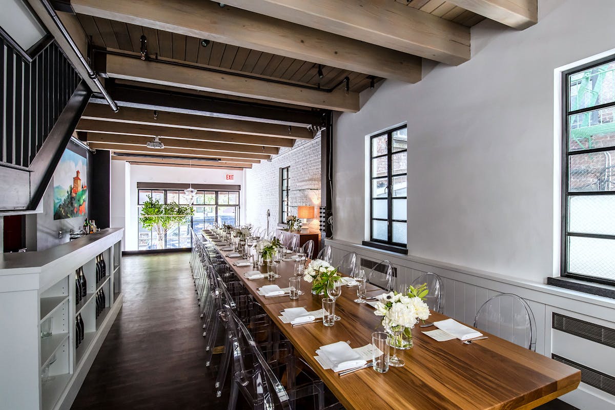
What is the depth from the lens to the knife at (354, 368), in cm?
142.1
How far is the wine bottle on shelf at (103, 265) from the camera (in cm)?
421.7
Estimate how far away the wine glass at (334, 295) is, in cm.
211.5
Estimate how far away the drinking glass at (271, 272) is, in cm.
325.6
